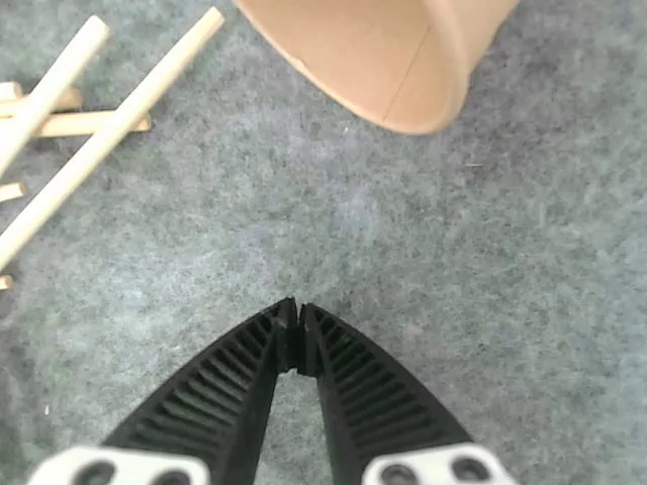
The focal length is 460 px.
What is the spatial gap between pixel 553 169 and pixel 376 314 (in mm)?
60

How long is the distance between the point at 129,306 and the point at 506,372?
10.4 centimetres

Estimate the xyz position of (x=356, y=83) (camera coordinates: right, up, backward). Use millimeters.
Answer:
(10, 39, -117)

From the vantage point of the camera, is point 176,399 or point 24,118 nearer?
point 176,399

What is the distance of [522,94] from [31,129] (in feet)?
0.411

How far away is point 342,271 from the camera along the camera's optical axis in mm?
125

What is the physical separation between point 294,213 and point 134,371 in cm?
6.3

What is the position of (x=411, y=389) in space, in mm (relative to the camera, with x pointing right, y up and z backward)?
(19, -31, -93)

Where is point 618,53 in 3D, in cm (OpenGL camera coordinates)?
(7.8, 4.8, -12.0)

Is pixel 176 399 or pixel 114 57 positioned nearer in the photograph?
pixel 176 399

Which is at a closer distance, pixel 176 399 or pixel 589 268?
pixel 176 399

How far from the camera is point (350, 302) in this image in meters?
0.125

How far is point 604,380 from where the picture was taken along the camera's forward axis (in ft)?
0.395

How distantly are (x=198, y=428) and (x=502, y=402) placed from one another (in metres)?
0.080

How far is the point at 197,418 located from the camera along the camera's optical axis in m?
0.087

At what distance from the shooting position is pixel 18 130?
0.112 meters

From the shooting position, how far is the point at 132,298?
0.129 meters

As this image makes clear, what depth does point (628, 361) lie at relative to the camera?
0.394 feet

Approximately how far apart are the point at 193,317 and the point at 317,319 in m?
0.035

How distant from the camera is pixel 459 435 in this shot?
0.272 feet

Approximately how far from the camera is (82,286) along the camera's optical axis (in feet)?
0.426
